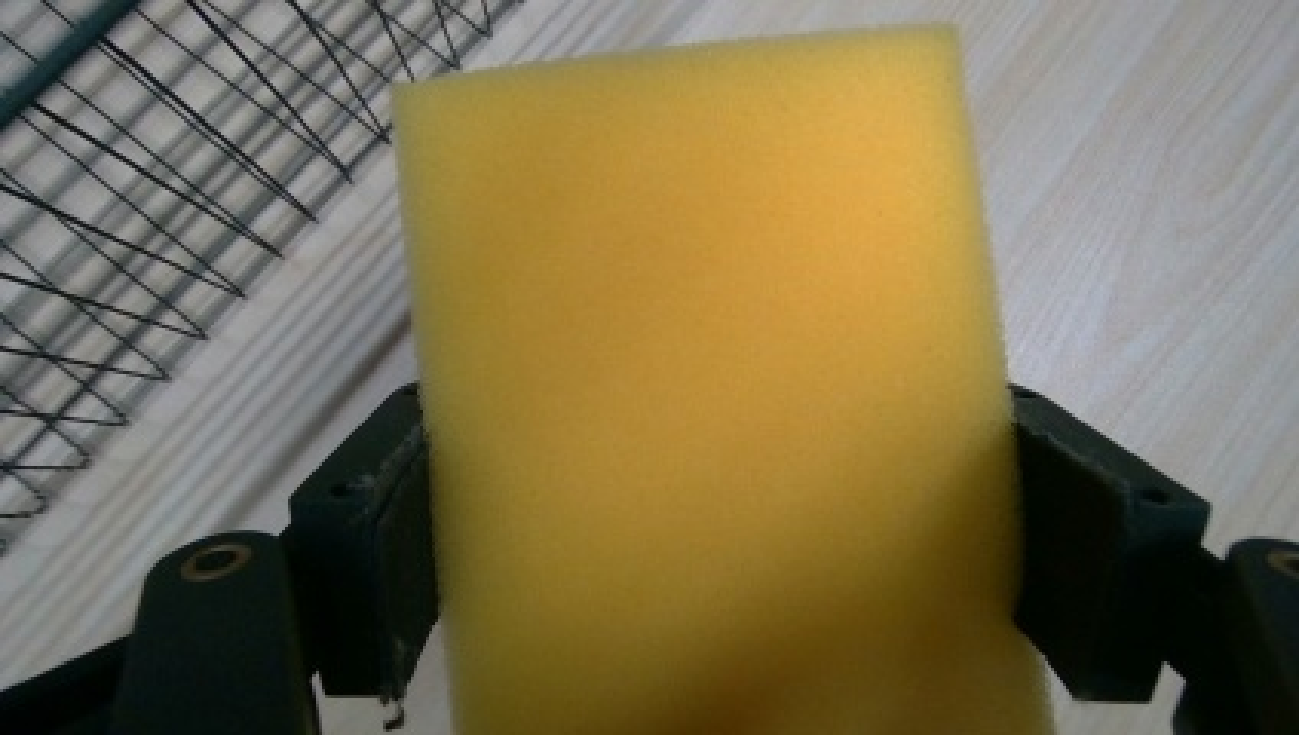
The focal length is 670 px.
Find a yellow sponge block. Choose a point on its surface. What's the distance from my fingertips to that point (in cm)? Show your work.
Where the fingertips would meet: at (706, 412), depth ≈ 11.4 cm
Yellow sponge block: at (709, 341), depth ≈ 7.2 cm
Ahead = object depth − fingertip depth = 7.2 − 11.4 = -4.2 cm
Right of the fingertips ≈ -0.3 cm
Down from the fingertips ≈ -1.0 cm
Total distance = √(ahead² + right² + down²) = √((-4.2)² + (-0.3)² + (-1.0)²) = 4.3 cm
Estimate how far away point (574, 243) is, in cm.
7.2
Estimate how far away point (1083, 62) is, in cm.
18.9
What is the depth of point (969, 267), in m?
0.077
